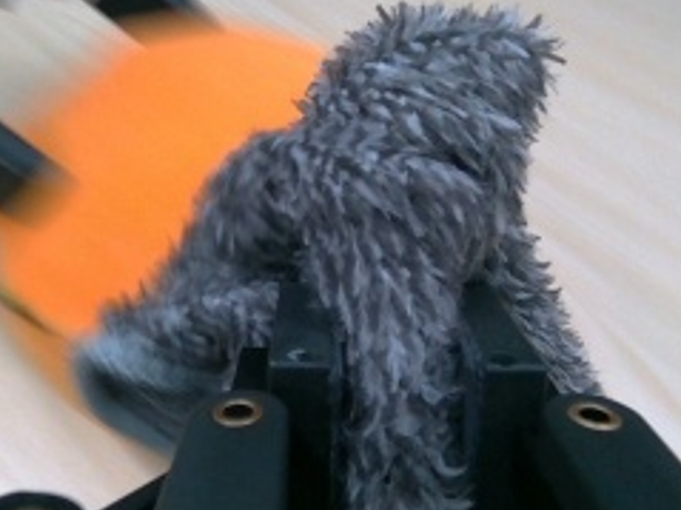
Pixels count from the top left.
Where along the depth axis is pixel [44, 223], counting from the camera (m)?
Approximately 0.139 meters.
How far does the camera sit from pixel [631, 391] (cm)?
Approximately 20.5 centimeters.
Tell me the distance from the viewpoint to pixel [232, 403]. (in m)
Approximately 0.069 meters.
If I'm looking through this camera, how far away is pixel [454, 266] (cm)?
Approximately 8.5 centimeters.
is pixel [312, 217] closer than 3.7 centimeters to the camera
No.
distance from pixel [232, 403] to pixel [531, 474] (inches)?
Approximately 1.4 inches.
